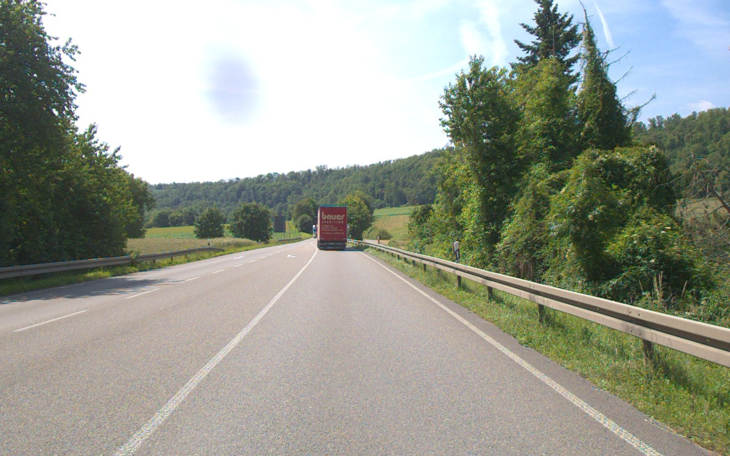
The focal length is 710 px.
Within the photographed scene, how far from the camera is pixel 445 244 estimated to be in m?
47.6

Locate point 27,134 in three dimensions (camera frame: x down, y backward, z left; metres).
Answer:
(-3.22, -25.81, 12.27)

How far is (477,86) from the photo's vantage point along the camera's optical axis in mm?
30359

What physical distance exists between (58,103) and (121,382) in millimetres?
21530

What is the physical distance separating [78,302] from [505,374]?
1268 centimetres

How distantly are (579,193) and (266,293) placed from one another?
9.94 metres

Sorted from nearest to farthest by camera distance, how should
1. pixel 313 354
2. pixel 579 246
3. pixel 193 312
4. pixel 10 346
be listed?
1. pixel 313 354
2. pixel 10 346
3. pixel 193 312
4. pixel 579 246

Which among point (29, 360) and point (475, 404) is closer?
point (475, 404)

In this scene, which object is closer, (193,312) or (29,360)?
(29,360)

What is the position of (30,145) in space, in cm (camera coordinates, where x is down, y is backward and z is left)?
(-285, -2560, 1206)

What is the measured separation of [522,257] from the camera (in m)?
26.4

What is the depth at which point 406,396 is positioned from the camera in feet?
22.0

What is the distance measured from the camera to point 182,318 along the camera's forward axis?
12.7m

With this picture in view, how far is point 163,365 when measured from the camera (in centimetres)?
823

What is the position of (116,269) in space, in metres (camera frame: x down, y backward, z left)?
(1.79, -32.02, 11.20)

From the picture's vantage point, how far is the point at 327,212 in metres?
65.1

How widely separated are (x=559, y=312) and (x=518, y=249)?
15562 mm

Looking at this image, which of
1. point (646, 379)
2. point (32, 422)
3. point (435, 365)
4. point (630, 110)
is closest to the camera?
point (32, 422)

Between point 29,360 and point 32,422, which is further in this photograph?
point 29,360

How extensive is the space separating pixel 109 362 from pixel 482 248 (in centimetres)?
2557

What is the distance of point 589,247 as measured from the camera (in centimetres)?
2163

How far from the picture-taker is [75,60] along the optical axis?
2702 cm

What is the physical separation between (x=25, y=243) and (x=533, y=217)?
19921 millimetres
